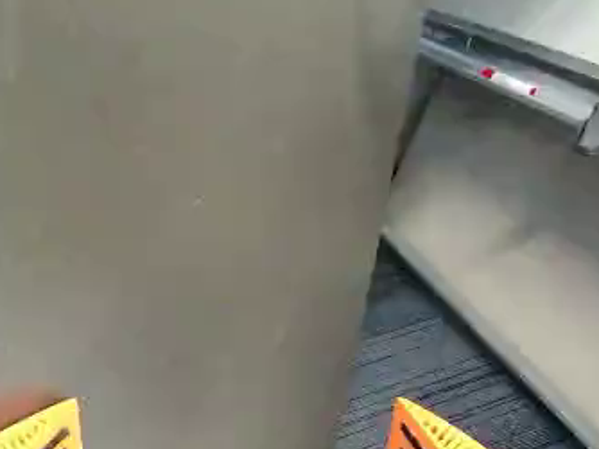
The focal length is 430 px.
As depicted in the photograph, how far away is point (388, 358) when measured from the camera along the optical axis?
1194 mm

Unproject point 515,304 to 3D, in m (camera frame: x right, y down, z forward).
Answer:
(0.543, 0.213, 1.181)

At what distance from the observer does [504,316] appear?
1204 mm

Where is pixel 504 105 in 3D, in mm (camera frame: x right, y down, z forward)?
(478, -270, 1198)

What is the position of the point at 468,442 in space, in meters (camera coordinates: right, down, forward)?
(0.059, 0.076, 0.149)

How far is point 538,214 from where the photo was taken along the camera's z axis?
3.707ft

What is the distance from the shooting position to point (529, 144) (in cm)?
113.7

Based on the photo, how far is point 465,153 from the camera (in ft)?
4.337

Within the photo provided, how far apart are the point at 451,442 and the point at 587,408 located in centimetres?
109.6

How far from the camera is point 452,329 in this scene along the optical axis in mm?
1293

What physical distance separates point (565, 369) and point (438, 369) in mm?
272

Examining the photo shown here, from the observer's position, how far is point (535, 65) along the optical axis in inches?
36.16

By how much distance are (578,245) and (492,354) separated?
363mm

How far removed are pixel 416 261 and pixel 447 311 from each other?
0.183m

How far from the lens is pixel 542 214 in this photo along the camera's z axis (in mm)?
1122

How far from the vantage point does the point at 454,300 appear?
1299 millimetres
